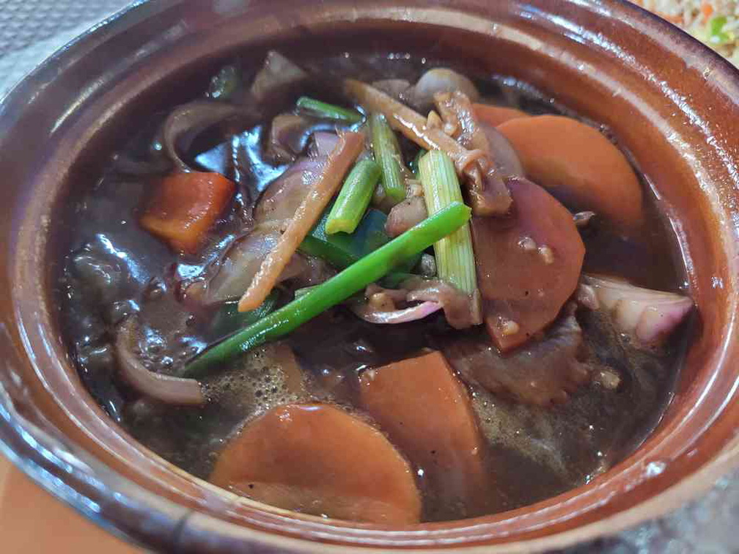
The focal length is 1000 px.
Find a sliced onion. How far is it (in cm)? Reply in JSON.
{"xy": [640, 308], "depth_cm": 20.5}
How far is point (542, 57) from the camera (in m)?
0.24
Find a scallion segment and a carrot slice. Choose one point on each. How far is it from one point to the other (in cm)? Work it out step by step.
Scallion segment: at (335, 289), depth ≈ 19.6 cm
Carrot slice: at (320, 466), depth ≈ 18.3 cm
Gap across the image ≈ 3.2 cm
Depth gap = 19.6 - 18.3 = 1.3 cm
Straight-line distance = sqrt(gap across the image^2 + depth gap^2) = sqrt(3.2^2 + 1.3^2) = 3.5 cm
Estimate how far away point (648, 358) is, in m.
0.20
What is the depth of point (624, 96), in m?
0.23
